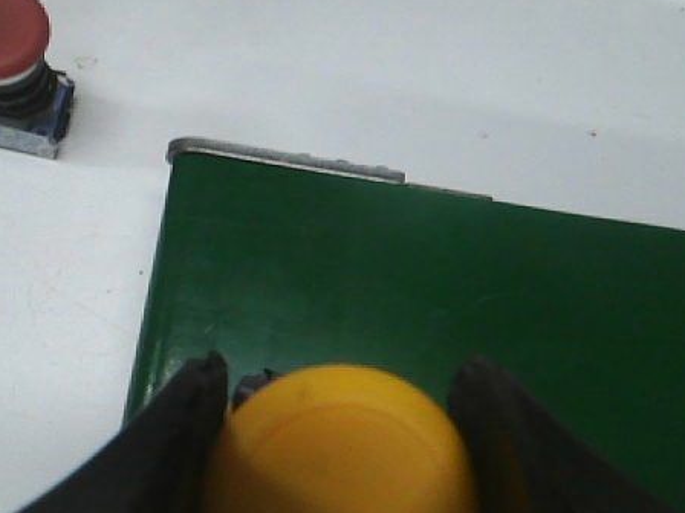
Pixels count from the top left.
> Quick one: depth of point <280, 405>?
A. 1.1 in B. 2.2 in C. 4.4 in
C
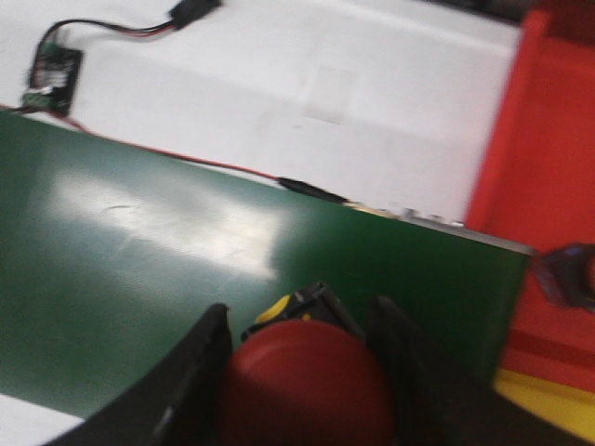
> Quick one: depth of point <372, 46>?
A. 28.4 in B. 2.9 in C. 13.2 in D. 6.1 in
C
